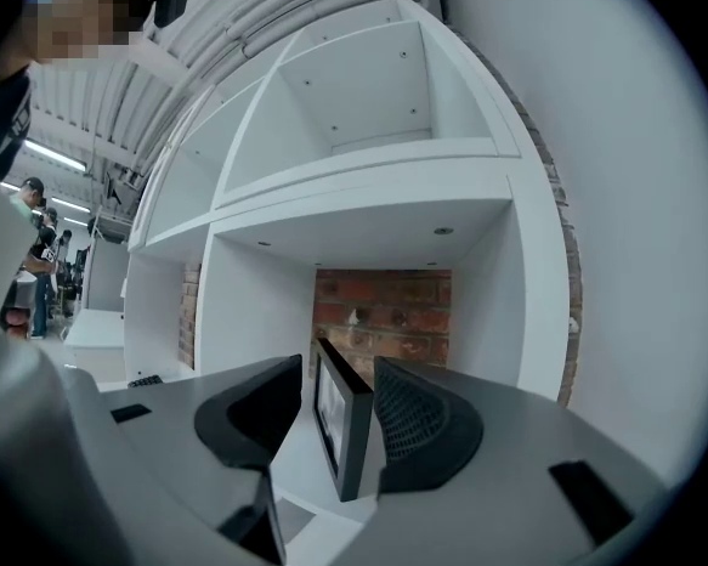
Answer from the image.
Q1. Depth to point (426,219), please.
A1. 0.121 m.

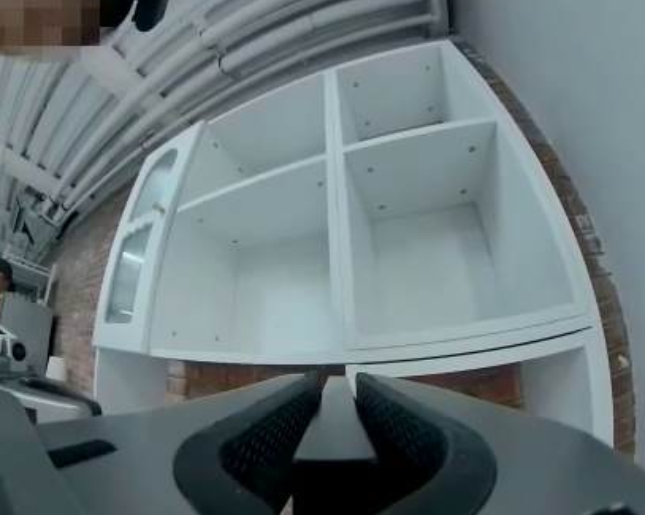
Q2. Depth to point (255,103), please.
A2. 0.594 m.

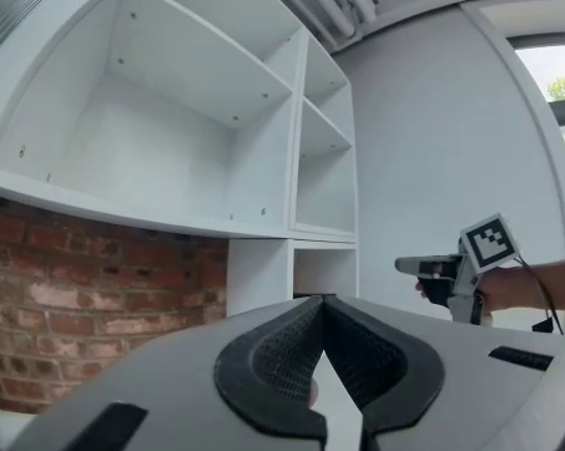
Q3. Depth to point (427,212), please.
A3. 0.602 m.

